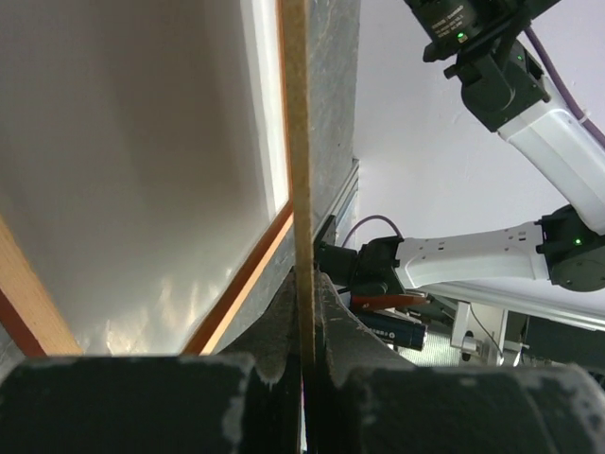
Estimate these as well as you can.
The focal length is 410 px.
Can you tell how far pixel (262, 26) is from the camera (inches)? -> 14.4
Can you tell how far pixel (14, 35) is from the camera (inches)? -> 6.7
Can you tell how far pixel (111, 26) is from the camera (inches)? -> 8.4
Can you tell how far pixel (1, 225) is from the camera (inches)? -> 7.0
